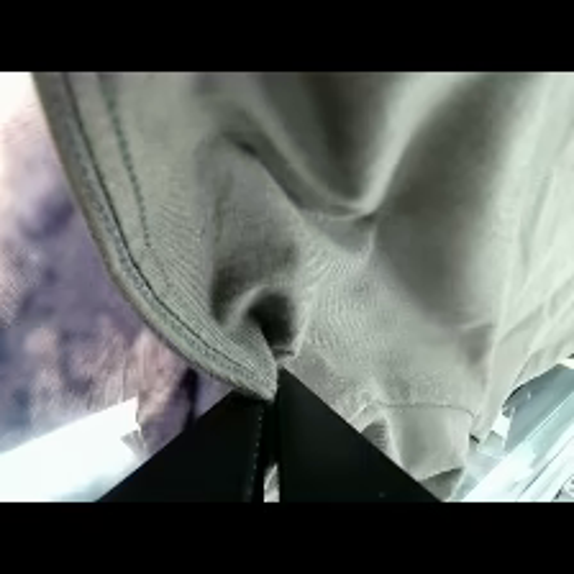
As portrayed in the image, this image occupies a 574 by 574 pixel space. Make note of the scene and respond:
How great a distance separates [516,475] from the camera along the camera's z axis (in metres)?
0.495

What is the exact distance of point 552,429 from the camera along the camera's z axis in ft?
1.731

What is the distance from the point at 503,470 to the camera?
0.467 m

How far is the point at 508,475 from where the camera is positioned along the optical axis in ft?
1.574

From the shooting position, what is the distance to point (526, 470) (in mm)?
511
